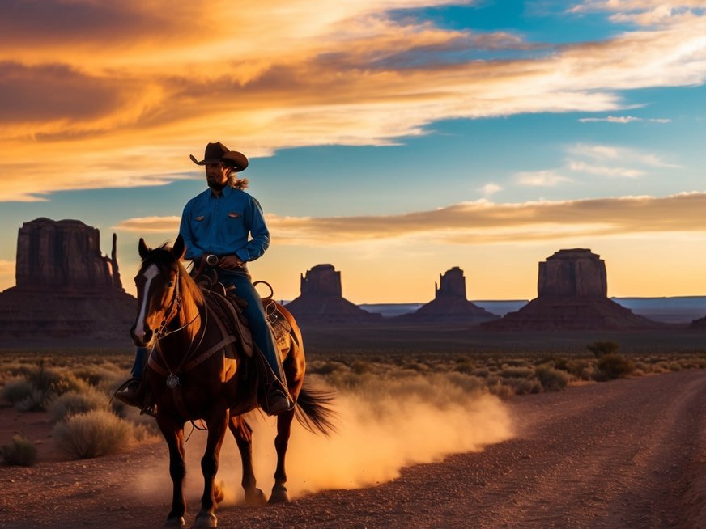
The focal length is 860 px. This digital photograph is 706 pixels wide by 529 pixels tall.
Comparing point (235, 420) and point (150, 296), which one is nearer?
point (150, 296)

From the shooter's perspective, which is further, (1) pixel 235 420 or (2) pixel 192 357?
(1) pixel 235 420

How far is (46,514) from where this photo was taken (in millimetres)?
9361

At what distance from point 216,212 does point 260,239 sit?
593 mm

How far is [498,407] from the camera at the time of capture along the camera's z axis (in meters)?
24.3

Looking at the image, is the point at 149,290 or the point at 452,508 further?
the point at 452,508

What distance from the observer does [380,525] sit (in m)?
8.50

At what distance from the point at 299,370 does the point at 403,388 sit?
1391cm

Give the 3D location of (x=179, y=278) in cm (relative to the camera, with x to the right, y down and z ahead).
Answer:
(-164, 14, 817)

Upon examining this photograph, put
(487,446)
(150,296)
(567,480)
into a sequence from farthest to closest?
1. (487,446)
2. (567,480)
3. (150,296)

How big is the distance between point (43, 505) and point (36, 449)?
19.2 ft

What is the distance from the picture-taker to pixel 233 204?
1003 cm

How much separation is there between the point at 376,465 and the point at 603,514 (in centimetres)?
436

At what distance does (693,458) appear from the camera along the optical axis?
1384 cm

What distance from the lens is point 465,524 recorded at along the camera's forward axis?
8545 millimetres

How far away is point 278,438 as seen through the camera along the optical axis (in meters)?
10.9

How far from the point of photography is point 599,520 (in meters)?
8.78

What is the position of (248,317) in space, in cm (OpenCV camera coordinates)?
(-116, 59, 964)

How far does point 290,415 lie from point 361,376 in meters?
17.1

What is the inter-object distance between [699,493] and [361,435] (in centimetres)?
639

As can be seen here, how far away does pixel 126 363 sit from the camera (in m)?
50.9

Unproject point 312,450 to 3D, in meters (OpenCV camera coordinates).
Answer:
(-0.59, 2.74, 12.59)

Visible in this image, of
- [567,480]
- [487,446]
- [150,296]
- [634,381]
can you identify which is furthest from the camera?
[634,381]
